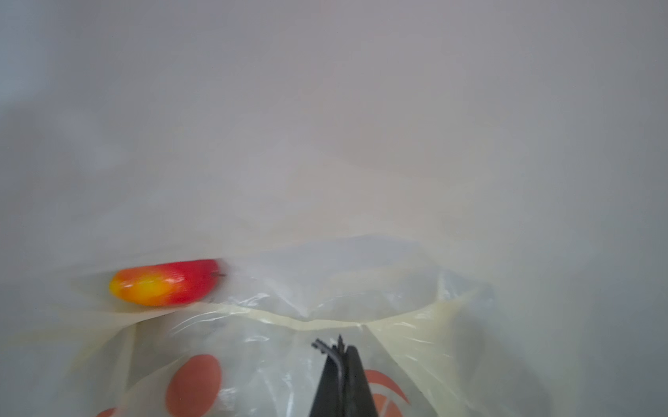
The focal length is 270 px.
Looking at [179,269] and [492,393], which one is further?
[179,269]

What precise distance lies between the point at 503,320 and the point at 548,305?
47mm

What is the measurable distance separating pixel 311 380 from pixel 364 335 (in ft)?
0.177

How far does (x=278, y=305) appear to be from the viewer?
245mm

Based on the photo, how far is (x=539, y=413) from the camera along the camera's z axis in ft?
0.646

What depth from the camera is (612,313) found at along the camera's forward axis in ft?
0.764

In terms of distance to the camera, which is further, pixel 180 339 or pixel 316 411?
pixel 180 339

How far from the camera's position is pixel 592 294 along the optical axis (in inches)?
9.55

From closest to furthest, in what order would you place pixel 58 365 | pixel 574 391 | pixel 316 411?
1. pixel 316 411
2. pixel 574 391
3. pixel 58 365

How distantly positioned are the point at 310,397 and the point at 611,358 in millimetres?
251

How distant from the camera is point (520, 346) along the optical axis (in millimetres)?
223

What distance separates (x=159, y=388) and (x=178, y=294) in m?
0.067

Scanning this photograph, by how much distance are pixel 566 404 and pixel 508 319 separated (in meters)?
0.064

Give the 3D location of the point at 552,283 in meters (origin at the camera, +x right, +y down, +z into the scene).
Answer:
(0.213, 0.068, 0.250)

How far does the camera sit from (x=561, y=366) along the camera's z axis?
21.2 centimetres

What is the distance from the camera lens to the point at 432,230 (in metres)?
0.288

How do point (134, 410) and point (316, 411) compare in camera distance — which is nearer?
point (316, 411)

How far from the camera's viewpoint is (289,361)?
217 millimetres

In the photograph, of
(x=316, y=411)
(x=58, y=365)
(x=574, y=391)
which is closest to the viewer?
(x=316, y=411)

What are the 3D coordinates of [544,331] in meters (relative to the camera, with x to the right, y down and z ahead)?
(0.186, 0.102, 0.227)

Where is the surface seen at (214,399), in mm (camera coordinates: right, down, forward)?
(-92, 138, 207)

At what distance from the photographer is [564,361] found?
0.703 ft

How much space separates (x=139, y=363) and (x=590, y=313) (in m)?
0.396
